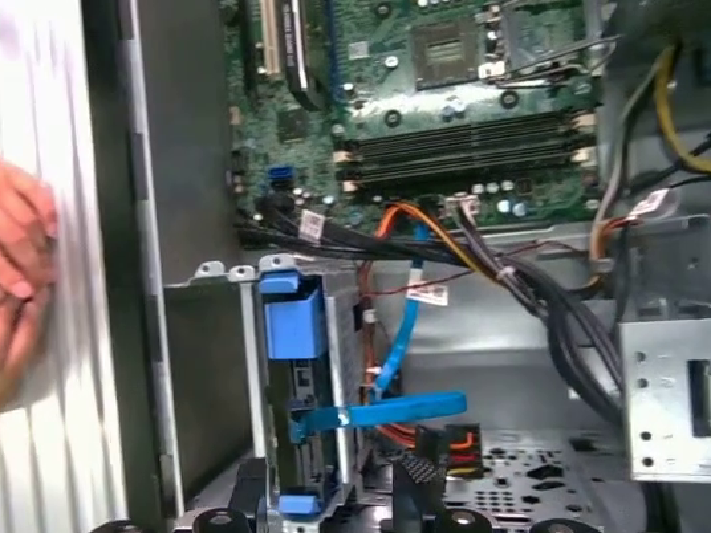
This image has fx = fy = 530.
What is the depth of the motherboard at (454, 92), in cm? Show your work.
True size ~ 24.9 cm
Opposite edges: (230, 92), (598, 92)
Size in pixels = 598 - 230 = 368 px
Distance = focal length * true size / size in pixels = 530 * 24.9 / 368 = 35.9 cm
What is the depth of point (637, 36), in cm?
28.3
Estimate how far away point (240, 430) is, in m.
0.365
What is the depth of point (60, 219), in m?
0.467
